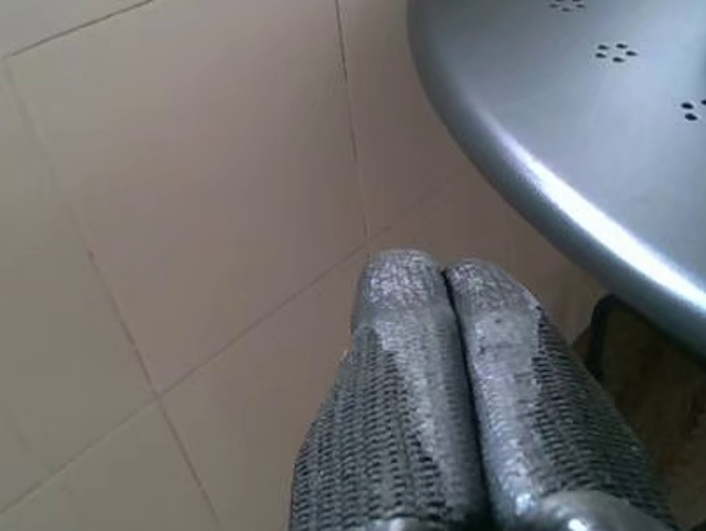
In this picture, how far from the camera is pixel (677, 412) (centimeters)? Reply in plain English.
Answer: The depth of pixel (677, 412) is 91.0 centimeters.
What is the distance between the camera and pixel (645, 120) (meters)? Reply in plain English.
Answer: In this image, the depth of pixel (645, 120) is roughly 0.242 meters.
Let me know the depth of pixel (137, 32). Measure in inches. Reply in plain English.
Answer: Pixel (137, 32) appears at a camera distance of 14.4 inches.
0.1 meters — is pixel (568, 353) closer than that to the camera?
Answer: yes
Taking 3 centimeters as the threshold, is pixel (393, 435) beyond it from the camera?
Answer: yes
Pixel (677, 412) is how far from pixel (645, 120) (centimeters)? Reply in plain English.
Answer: Taking depth into account, pixel (645, 120) and pixel (677, 412) are 77.6 centimeters apart.
